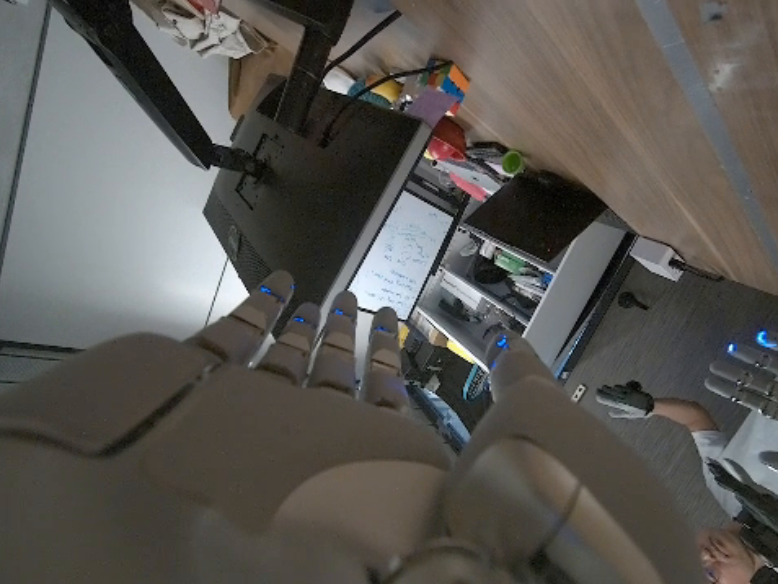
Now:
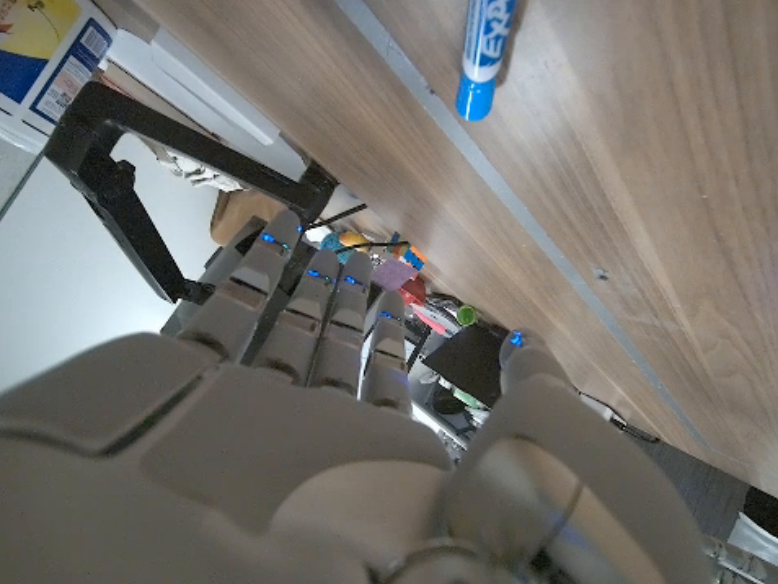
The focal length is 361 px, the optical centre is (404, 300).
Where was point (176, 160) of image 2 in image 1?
[177, 24]
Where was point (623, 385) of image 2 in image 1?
[698, 210]
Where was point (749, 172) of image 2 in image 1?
out of view
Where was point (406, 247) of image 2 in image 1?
[445, 72]
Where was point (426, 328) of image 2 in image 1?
[464, 197]
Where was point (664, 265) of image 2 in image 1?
out of view
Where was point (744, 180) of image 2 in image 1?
out of view
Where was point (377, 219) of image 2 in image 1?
[409, 43]
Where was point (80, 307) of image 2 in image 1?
[128, 205]
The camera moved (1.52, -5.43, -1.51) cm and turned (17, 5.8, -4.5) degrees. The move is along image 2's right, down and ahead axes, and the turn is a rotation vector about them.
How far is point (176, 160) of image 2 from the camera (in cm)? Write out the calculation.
In image 1: (177, 24)
Lens distortion: small, but non-square pixels can throw off triangulation
Depth by eye ≈ 137.1 cm
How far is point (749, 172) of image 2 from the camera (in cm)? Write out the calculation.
In image 1: out of view, so can't triangulate
Depth by eye ≈ 14.3 cm
